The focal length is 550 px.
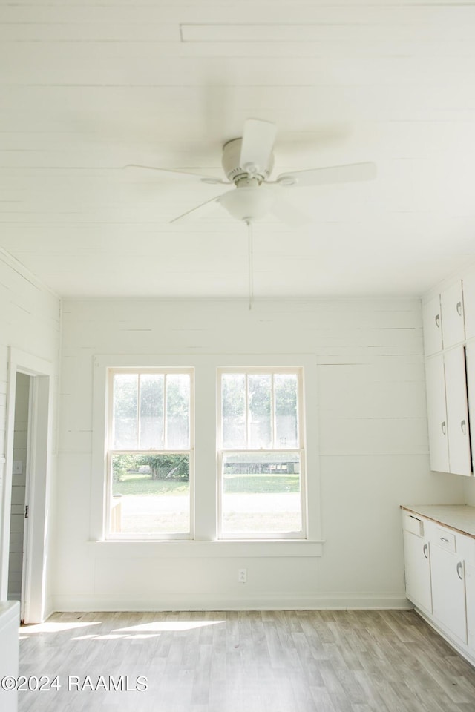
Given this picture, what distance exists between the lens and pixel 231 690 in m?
3.22

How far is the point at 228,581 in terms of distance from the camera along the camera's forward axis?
4715mm

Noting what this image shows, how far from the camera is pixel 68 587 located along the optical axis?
15.5ft

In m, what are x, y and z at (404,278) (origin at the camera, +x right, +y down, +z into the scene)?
(1.36, -0.63, 4.47)

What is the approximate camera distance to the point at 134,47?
1.78 meters

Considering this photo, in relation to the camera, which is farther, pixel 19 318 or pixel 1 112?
pixel 19 318

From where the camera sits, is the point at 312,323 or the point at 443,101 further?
the point at 312,323

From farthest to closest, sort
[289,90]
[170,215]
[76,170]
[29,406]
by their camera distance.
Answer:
[29,406], [170,215], [76,170], [289,90]

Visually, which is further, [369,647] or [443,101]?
[369,647]

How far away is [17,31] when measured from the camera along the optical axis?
1.70 m

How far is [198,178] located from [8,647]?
2.03 metres

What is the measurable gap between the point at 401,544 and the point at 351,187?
331cm

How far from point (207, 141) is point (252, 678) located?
10.1 ft

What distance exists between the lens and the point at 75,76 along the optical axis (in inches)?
75.2

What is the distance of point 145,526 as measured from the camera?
16.1 feet

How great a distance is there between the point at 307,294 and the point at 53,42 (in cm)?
345

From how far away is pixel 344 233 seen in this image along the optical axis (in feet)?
11.3

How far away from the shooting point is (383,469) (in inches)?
191

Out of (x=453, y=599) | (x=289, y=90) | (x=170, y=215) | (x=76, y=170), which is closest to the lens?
(x=289, y=90)

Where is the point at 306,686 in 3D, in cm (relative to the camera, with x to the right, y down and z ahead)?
(41, 197, 327)

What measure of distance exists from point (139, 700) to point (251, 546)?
177 centimetres

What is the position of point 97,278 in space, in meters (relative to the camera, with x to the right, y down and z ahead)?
(-1.11, -0.62, 4.37)

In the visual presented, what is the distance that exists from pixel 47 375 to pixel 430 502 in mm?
3497
